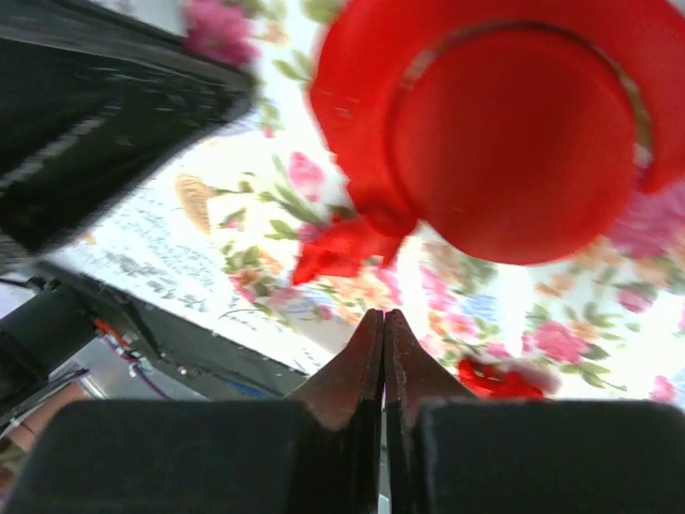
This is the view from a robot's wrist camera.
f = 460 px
does the spot at pixel [308, 136] sit closer to the lens than the spot at pixel [29, 80] does
True or false?
Answer: False
Is the spot at pixel [487, 208] or is the spot at pixel [392, 267] the farther one from the camera?
Answer: The spot at pixel [392, 267]
the depth at the spot at pixel [492, 226]?
Answer: 12.3 cm
I'm trying to tell which is farther from the camera, the spot at pixel [599, 89] or the spot at pixel [505, 154].
Answer: The spot at pixel [505, 154]
Distance from the spot at pixel [308, 136] to the spot at pixel [29, 80]?
Answer: 7.3 cm
